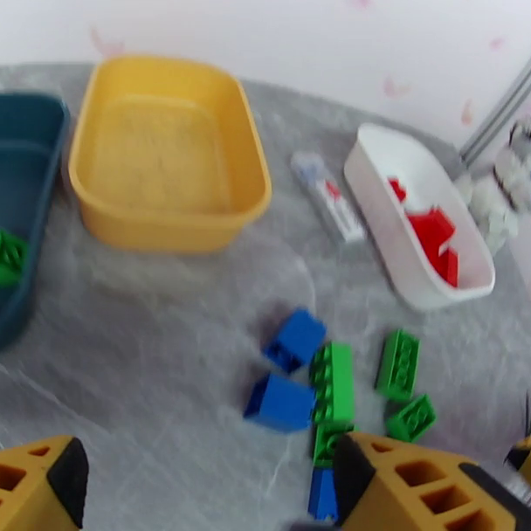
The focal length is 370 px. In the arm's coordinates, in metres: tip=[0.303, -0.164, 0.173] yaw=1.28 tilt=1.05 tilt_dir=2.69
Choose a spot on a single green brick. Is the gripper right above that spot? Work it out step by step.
Single green brick: at (3, 258)
Spot straight below the gripper: (150, 463)
Offset right in the picture ≈ -0.126 m
Offset up in the picture ≈ 0.129 m
Picture right, in the arm's axes = (cos(yaw), sin(yaw)) = (cos(1.28), sin(1.28)) = (0.287, 0.958)
Picture up, in the arm's axes = (-sin(yaw), cos(yaw)) = (-0.958, 0.287)
Move = offset right × picture right + offset up × picture up = -0.126 × (0.287, 0.958) + 0.129 × (-0.958, 0.287) = (-0.160, -0.084) m
Goal = tip + move = (0.303, -0.164) + (-0.160, -0.084) = (0.143, -0.248) m
Length of the move = √((-0.160)² + (-0.084)²) = 0.181 m
Lined up (within 0.02 m)? 0.181 ≥ 0.02, so no
